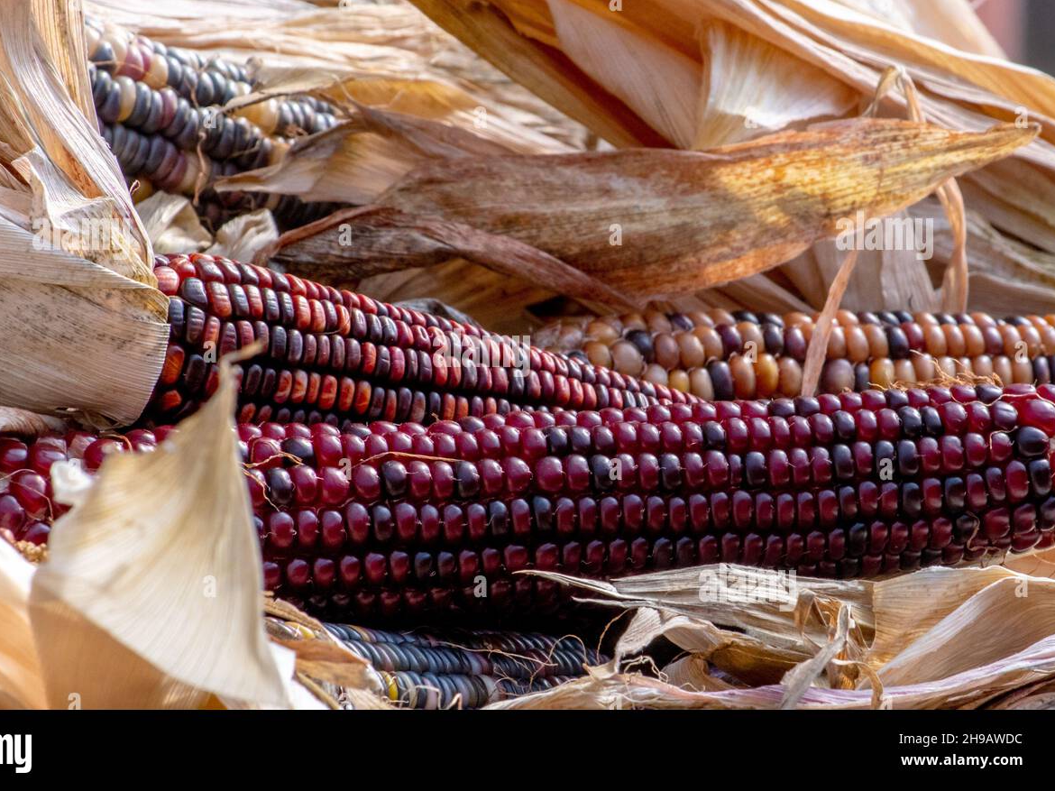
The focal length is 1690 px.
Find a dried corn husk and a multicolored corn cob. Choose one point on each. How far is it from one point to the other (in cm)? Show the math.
Dried corn husk: pixel (653, 206), depth ≈ 37.9 cm
Multicolored corn cob: pixel (353, 354), depth ≈ 32.6 cm
Difference in the image plane ≈ 7.2 cm
Depth difference = 37.9 - 32.6 = 5.3 cm
Total distance = sqrt(difference in the image plane^2 + depth difference^2) = sqrt(7.2^2 + 5.3^2) = 8.9 cm
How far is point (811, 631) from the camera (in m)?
0.299
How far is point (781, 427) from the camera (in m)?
0.315
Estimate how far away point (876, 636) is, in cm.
30.2
